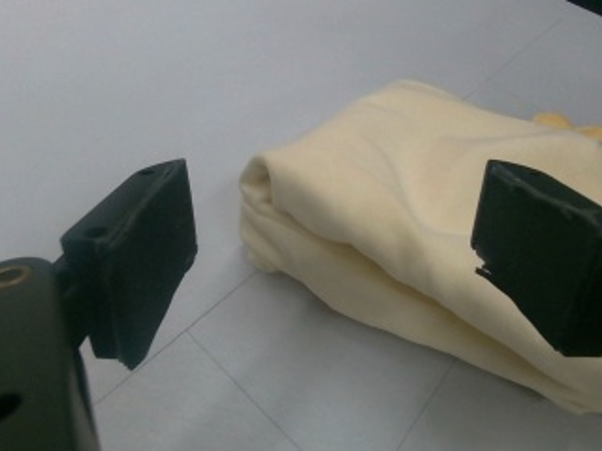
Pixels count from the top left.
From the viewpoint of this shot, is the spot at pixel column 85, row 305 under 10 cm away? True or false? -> true
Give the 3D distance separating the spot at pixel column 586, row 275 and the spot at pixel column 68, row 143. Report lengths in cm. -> 23.5 cm
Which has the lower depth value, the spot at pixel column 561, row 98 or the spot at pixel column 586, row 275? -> the spot at pixel column 586, row 275
